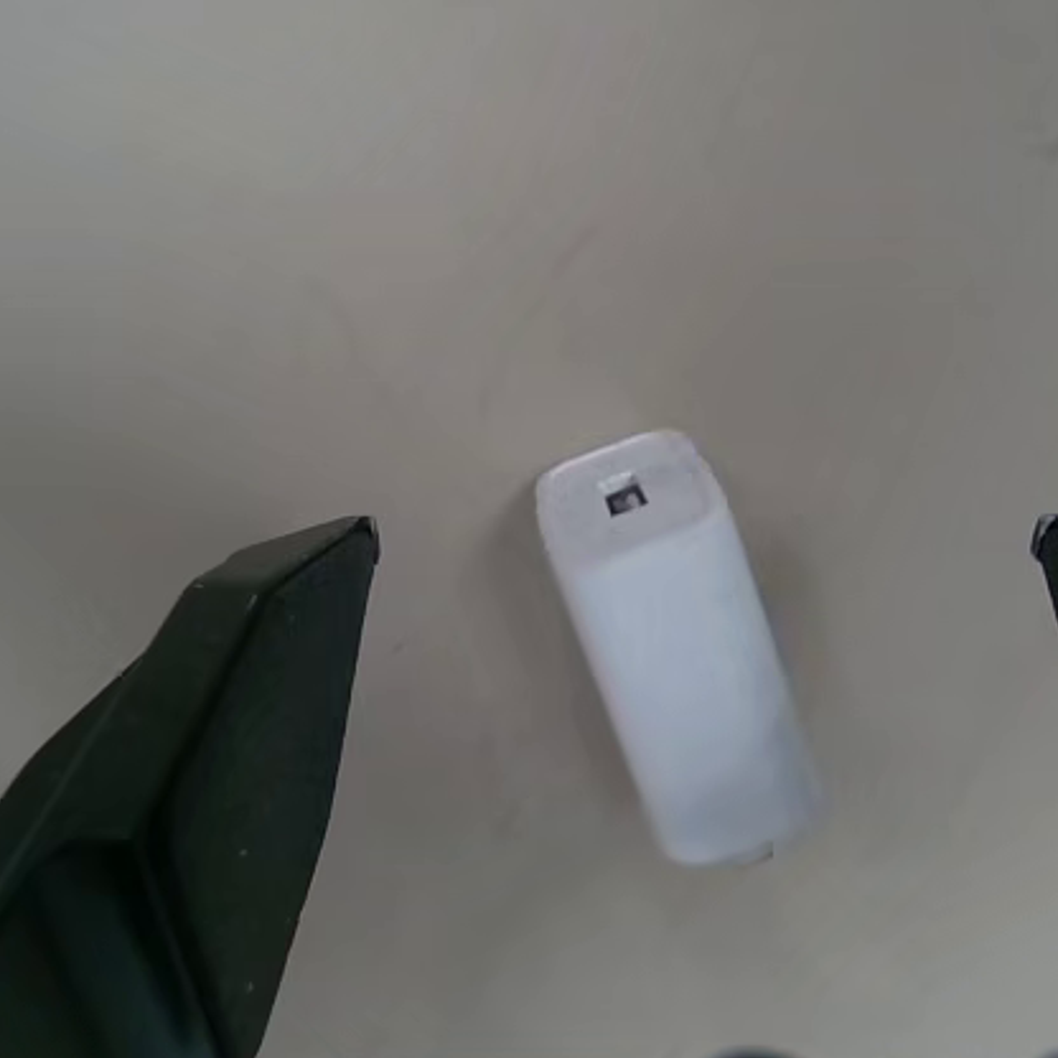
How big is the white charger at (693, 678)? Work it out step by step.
Actual span ≈ 5.7 cm
Edges: (606, 445), (759, 855)
Apparent span = sqrt((759 - 606)^2 + (855 - 445)^2) = 438 px
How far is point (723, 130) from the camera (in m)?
0.125
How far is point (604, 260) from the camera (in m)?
0.129
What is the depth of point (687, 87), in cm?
12.3
